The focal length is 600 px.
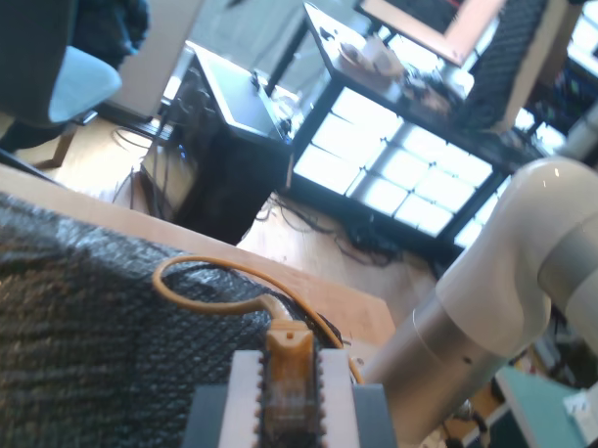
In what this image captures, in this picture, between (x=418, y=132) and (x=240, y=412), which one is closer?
(x=240, y=412)

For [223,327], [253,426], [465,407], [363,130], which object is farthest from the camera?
[363,130]

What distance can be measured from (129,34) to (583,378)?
6.181 ft

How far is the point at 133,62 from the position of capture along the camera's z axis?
6.966 ft

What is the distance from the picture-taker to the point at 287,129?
6.176ft

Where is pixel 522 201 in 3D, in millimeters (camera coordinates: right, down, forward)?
(186, -19, 500)

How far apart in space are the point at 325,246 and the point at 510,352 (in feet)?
6.866

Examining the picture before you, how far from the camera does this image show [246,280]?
0.570m

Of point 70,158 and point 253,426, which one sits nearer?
point 253,426

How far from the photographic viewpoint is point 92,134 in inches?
89.38

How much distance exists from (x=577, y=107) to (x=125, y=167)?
172.5 centimetres

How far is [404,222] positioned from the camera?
307.4cm

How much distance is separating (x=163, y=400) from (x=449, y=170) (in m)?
2.674

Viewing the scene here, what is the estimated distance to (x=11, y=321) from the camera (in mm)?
384

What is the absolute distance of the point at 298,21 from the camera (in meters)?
2.835

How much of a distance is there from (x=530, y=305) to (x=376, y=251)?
236.1 centimetres

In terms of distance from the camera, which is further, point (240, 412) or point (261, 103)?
point (261, 103)

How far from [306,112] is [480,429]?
184.5cm

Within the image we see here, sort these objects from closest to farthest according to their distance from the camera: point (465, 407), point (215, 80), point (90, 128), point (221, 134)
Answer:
1. point (465, 407)
2. point (221, 134)
3. point (215, 80)
4. point (90, 128)

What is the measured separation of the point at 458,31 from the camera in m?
2.160

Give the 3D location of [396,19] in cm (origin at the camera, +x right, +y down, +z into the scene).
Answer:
(33.8, -70.7, 207.6)

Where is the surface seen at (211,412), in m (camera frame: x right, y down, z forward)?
(-0.016, 0.035, 0.111)

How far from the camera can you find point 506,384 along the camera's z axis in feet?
2.569
